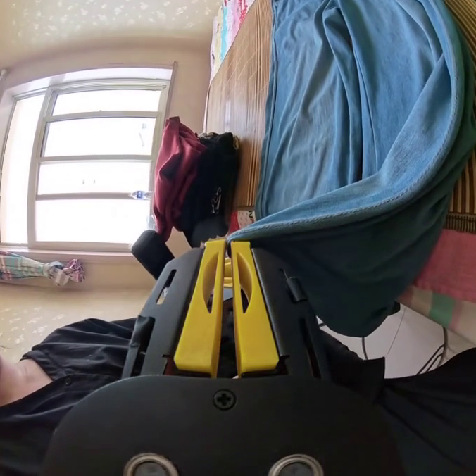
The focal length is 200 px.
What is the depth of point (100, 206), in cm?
163.1
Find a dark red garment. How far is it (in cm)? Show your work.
Location: (180, 153)
Edges: (155, 174), (191, 183)
Size in the image = √((191 - 155)² + (183 - 174)²) = 37 px
Real size ≈ 10.0 cm
Distance from the camera = focal length · real size / size in the image = 200 · 10.0 / 37 = 54.1 cm
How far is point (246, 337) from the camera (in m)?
0.07
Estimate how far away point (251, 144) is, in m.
0.49
